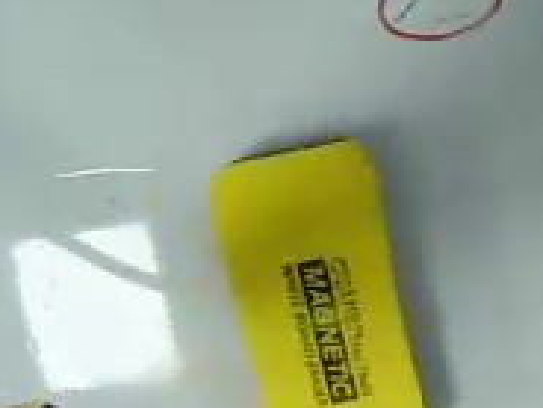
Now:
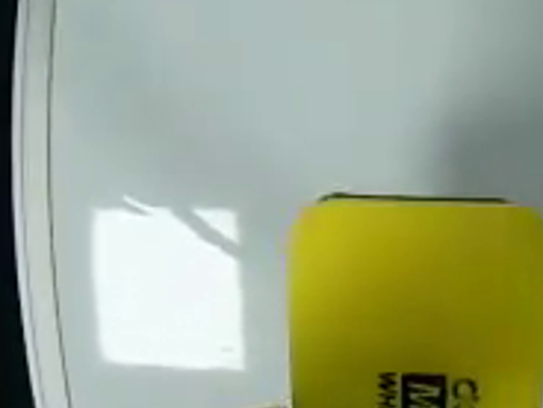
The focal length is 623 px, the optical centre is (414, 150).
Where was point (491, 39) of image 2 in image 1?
out of view
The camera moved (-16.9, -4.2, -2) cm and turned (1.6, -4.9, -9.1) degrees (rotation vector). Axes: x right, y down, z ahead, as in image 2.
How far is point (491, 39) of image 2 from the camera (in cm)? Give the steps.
Same point in image 1: out of view, so can't triangulate
Estimated depth ~ 21.5 cm
